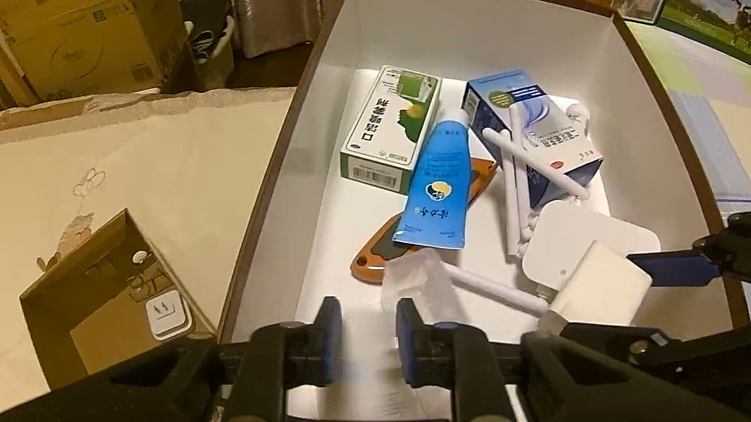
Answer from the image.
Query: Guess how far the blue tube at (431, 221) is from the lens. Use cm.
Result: 27.8 cm
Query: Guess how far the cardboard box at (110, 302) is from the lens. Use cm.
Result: 54.3 cm
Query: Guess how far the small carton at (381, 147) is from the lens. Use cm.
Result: 31.1 cm
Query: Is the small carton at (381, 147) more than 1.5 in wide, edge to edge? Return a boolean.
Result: true
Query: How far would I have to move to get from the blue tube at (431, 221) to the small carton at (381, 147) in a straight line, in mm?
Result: 71 mm
